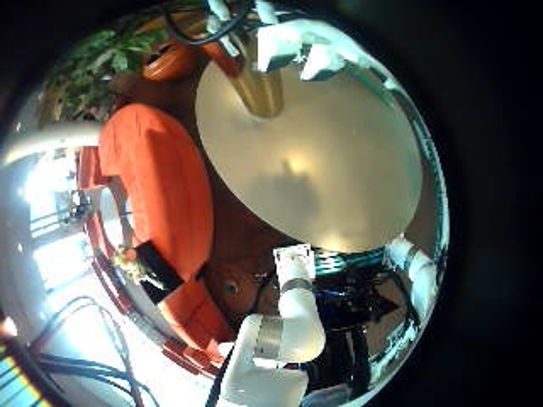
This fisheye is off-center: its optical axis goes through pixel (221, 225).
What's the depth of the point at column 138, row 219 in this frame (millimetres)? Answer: About 1166 mm
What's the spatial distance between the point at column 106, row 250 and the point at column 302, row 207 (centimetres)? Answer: About 296.7 cm
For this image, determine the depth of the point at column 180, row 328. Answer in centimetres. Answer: About 100.7 cm
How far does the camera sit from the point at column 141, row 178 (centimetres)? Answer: About 68.0 cm
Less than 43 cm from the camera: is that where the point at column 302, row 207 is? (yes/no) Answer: Yes
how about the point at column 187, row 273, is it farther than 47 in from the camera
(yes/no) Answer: No
